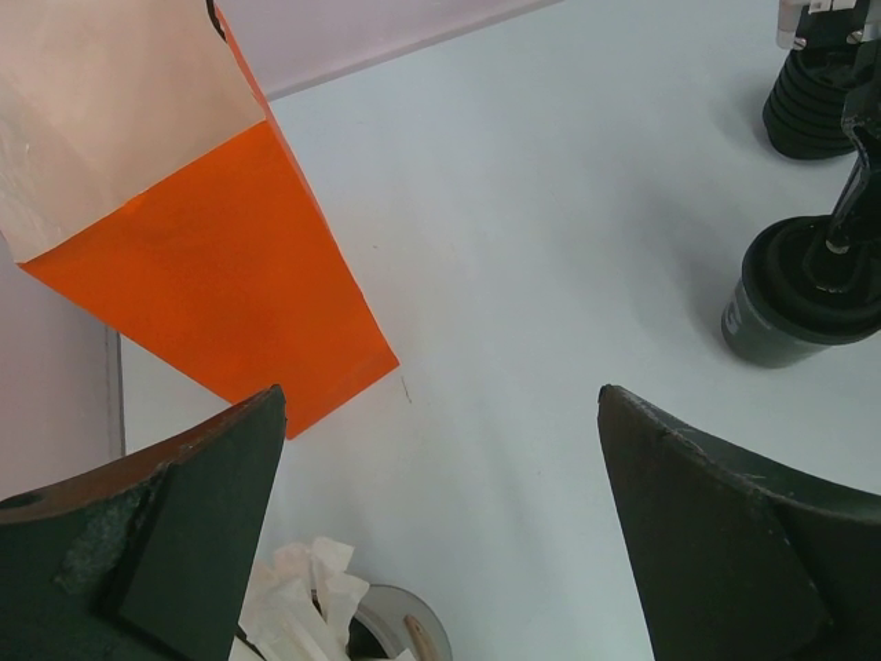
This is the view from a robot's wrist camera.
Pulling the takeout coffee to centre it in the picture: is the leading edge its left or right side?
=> left
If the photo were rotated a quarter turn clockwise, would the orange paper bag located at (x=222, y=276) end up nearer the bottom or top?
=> top
